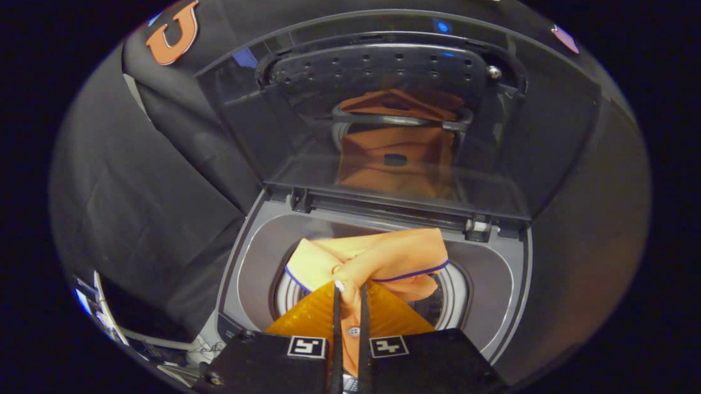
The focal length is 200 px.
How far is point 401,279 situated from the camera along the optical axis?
0.479 ft

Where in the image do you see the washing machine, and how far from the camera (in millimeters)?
[512, 287], 134 millimeters

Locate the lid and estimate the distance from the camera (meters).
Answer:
(398,110), 0.130 meters

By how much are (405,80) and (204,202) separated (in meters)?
0.949

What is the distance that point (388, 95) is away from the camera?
12.3 centimetres

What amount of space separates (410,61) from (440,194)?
136 millimetres

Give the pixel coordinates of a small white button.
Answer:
(353, 331)

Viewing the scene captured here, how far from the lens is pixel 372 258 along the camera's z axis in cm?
13.9

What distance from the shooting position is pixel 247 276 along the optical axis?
0.686 ft

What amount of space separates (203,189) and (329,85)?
86.8cm

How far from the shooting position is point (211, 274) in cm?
82.2

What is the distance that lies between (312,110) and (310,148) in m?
0.047

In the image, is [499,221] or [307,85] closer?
[307,85]

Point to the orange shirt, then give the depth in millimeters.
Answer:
(379, 262), 139 millimeters

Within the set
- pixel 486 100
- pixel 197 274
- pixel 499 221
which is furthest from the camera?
pixel 197 274

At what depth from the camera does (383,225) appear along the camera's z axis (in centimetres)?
21.0

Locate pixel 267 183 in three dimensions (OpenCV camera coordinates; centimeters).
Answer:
(-10.9, -2.1, 25.4)

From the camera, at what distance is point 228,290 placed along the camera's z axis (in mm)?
184

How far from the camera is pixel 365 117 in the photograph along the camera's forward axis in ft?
0.473

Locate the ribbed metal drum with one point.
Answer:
(448, 300)

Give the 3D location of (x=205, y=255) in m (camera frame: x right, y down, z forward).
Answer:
(-0.733, 0.335, 0.794)

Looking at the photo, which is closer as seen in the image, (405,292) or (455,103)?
(455,103)
